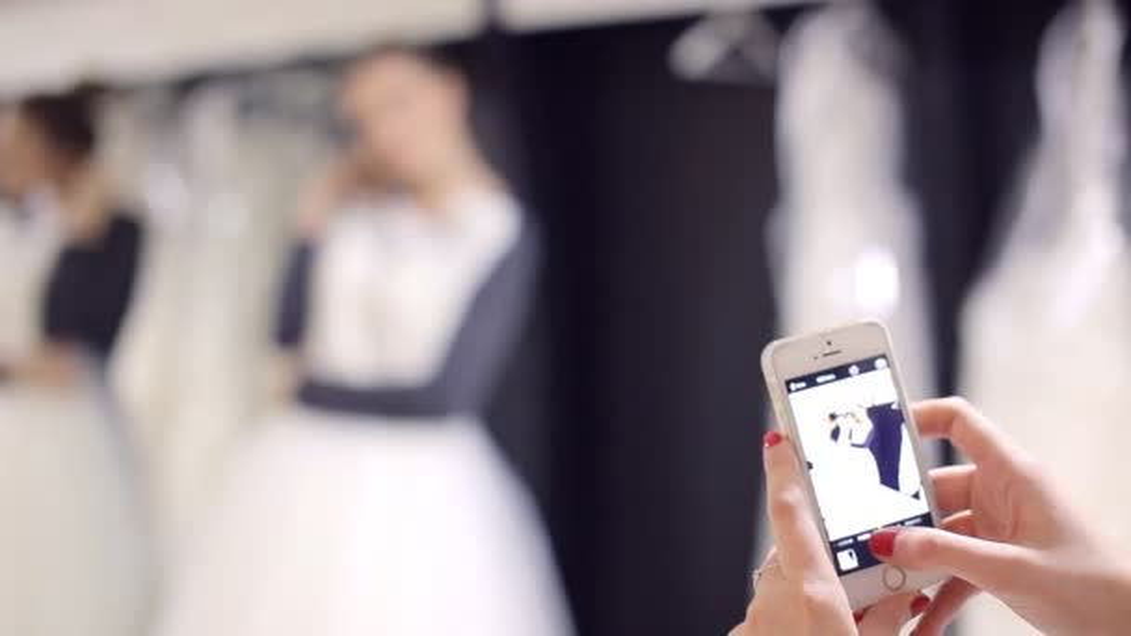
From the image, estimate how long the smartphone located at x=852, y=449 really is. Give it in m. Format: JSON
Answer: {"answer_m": 0.120}
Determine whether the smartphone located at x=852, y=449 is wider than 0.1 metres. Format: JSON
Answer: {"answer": false}
